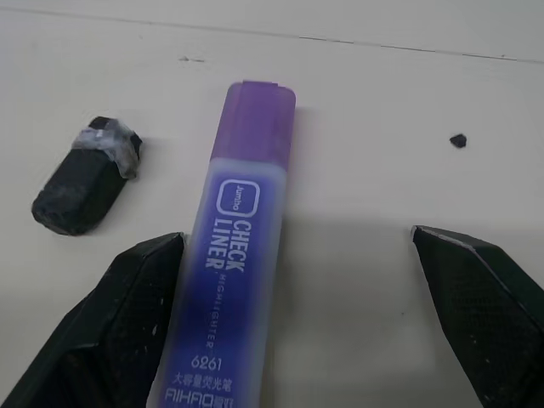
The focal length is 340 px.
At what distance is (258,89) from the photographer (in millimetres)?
116

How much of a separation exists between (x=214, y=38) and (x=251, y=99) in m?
0.07

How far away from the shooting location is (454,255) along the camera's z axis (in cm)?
8.0

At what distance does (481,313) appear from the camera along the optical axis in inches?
2.74

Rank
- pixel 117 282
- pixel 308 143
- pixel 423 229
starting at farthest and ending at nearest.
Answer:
1. pixel 308 143
2. pixel 423 229
3. pixel 117 282

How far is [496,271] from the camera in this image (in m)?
0.07

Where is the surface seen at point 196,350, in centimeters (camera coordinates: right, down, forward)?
(-1.7, 3.4, 7.8)

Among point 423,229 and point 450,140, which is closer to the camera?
point 423,229

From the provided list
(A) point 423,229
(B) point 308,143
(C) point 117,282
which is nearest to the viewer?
(C) point 117,282

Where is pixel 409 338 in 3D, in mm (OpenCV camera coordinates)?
(40, 38, 93)

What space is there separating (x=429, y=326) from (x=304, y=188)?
0.185 feet

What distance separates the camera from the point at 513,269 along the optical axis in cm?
6.8

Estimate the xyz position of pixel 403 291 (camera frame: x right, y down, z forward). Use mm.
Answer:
(40, 26, 100)

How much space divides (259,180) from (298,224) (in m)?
0.02

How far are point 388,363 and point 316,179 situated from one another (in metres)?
0.06

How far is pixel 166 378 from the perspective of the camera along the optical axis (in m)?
0.07

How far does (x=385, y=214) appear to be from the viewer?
0.367 ft

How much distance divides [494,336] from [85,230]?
111mm

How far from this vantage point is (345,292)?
99 millimetres

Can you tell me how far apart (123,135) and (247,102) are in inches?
1.65

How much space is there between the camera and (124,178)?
0.368 feet

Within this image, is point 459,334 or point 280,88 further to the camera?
point 280,88
